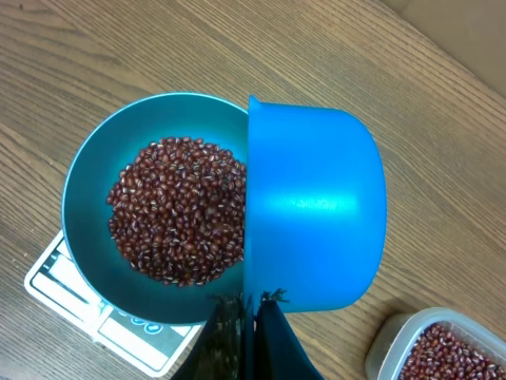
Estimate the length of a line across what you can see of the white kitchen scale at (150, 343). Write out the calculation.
True span ≈ 15.2 cm
Edges: (38, 259), (179, 355)
Apparent span = √((179 − 38)² + (355 − 259)²) = 171 px
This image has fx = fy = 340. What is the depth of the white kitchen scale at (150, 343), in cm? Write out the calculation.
Distance = focal length × true span / apparent span = 340 × 15.2 / 171 = 30.2 cm
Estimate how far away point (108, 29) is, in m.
0.35
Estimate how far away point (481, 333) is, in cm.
30.3
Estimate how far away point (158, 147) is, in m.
0.30
